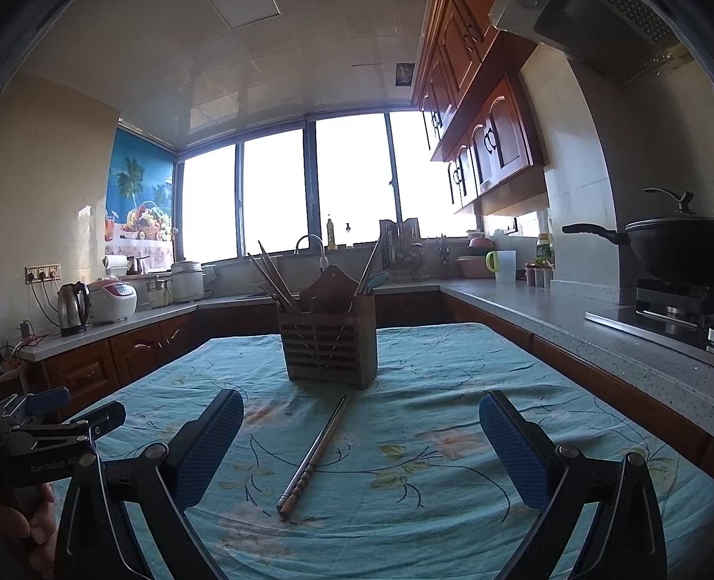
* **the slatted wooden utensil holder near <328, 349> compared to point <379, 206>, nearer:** the slatted wooden utensil holder near <328, 349>
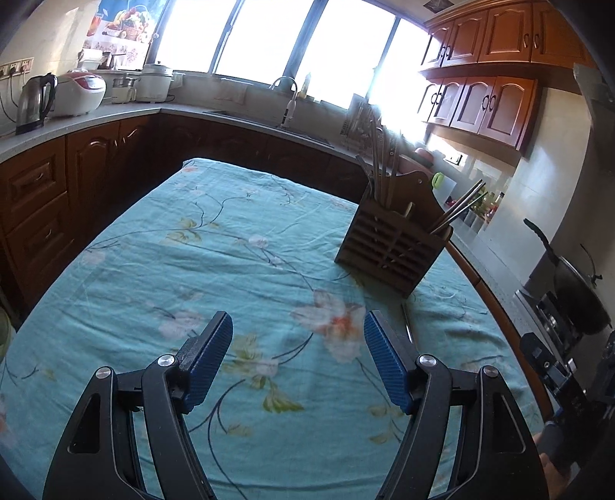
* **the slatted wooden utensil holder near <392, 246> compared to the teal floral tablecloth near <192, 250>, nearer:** the teal floral tablecloth
